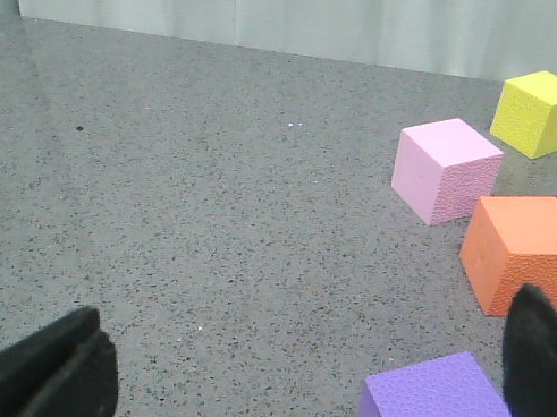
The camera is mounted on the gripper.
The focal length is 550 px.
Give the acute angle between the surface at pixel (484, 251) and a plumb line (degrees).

about 0 deg

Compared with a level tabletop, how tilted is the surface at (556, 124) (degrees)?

about 89 deg

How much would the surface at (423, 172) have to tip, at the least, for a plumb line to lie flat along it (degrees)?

about 1 deg

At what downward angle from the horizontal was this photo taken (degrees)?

about 37 deg

